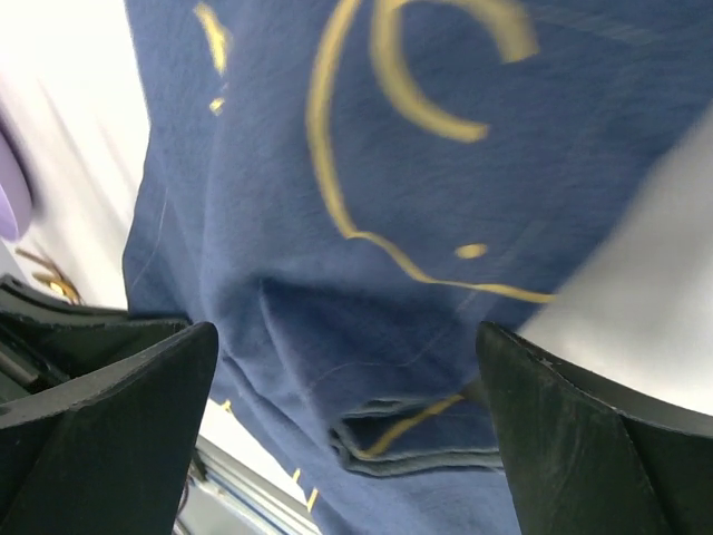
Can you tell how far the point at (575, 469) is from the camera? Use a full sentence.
Seen from the camera, the point at (575, 469) lies at a depth of 8.6 centimeters.

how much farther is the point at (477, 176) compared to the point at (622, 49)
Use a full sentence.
Seen from the camera, the point at (477, 176) lies further off than the point at (622, 49) by about 2.9 centimeters.

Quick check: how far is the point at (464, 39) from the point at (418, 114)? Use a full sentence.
The vector from the point at (464, 39) to the point at (418, 114) has a length of 2.2 centimeters.

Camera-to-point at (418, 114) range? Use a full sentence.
The distance from the camera to the point at (418, 114) is 12.1 centimeters.

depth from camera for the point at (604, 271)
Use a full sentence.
Along the camera's viewing axis, the point at (604, 271) is 12.5 centimeters out.

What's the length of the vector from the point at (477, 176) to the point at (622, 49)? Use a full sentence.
Going straight from the point at (477, 176) to the point at (622, 49) covers 4.3 centimeters.

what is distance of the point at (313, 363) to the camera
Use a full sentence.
The point at (313, 363) has a depth from the camera of 17.2 centimeters.

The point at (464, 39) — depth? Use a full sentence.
From the viewpoint of this photo, the point at (464, 39) is 10.5 centimeters away.

